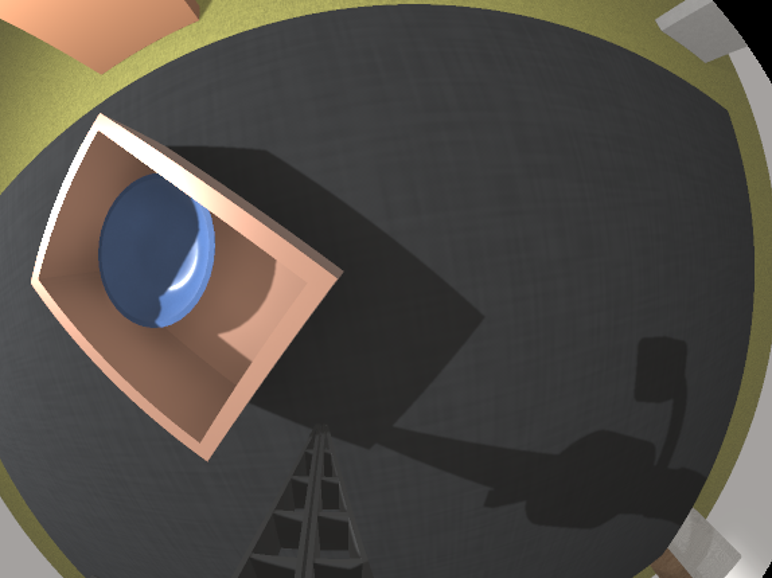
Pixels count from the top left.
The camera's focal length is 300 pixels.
1. How deep is the bin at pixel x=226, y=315 relative to the fingertips, in the gripper's pointing direction? (in centimeters) No need to be exact. Number only.
2
2. How far the fingers are from the bowl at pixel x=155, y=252? (in centimeters) No need to be exact. Number only.
13
3. What's the distance from the claw tips to the spot at pixel x=59, y=325? (in centimeters) No need to be exact. Number only.
22
4. I need the offset from my fingertips to the spot at pixel x=316, y=179 along my own left/right, up/down and forward/back axes. (in centimeters) No need to be exact. Number only. Use signs: + is right and down and forward.
(0, -13, 2)
5. hand lined up w/ the bin to within 5cm? Yes or no?
No
